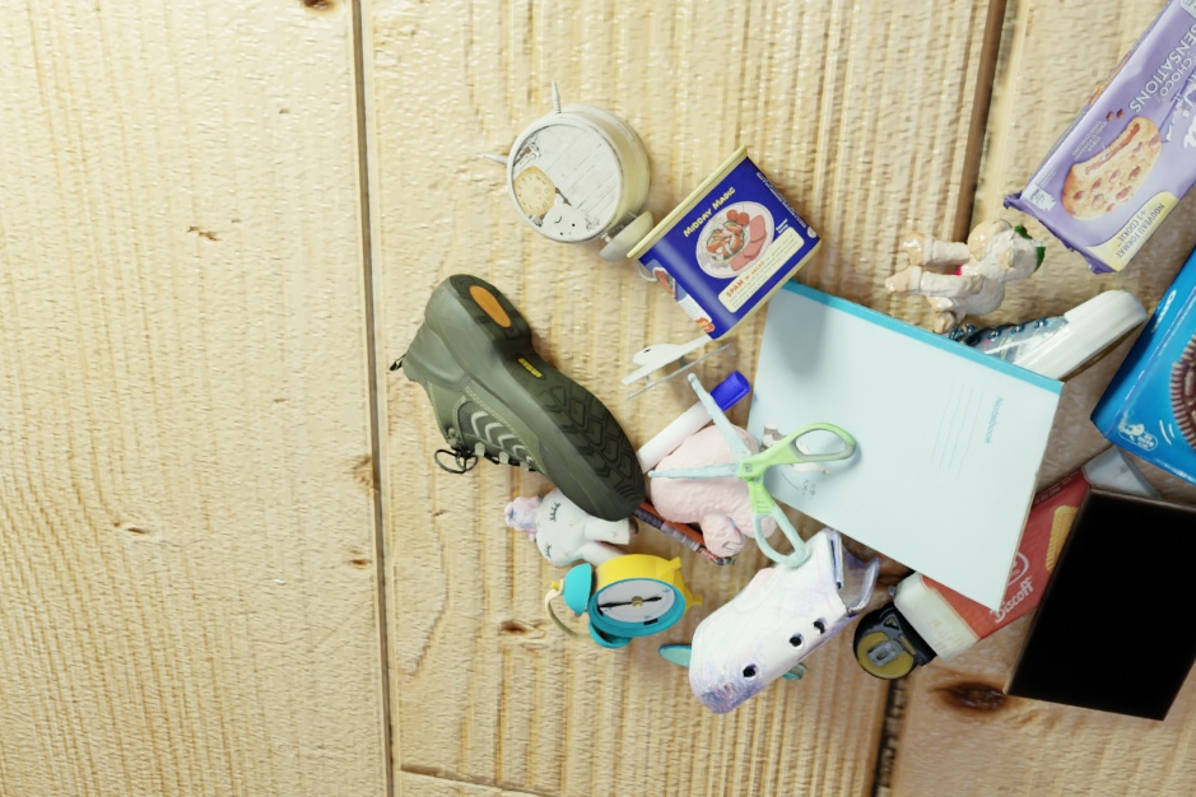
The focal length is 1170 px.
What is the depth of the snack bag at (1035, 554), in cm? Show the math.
Opposite edges: (913, 628), (1145, 480)
Physical span ~ 22.3 cm
Span in pixels = sqrt((1145 - 913)**2 + (628 - 480)**2) = 275 px
Distance from the camera = focal length * physical span / span in pixels = 1170 * 22.3 / 275 = 94.9 cm
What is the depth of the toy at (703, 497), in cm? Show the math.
Opposite edges: (715, 424), (715, 555)
Physical span ~ 10.7 cm
Span in pixels = 555 - 424 = 131 px
Distance from the camera = focal length * physical span / span in pixels = 1170 * 10.7 / 131 = 95.6 cm
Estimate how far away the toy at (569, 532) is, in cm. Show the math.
Opposite edges: (508, 503), (624, 553)
Physical span ~ 10.9 cm
Span in pixels = sqrt((624 - 508)**2 + (553 - 503)**2) = 126 px
Distance from the camera = focal length * physical span / span in pixels = 1170 * 10.9 / 126 = 101.2 cm
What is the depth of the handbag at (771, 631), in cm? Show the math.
Opposite edges: (704, 705), (877, 557)
Physical span ~ 18.6 cm
Span in pixels = sqrt((877 - 704)**2 + (705 - 557)**2) = 228 px
Distance from the camera = focal length * physical span / span in pixels = 1170 * 18.6 / 228 = 95.4 cm
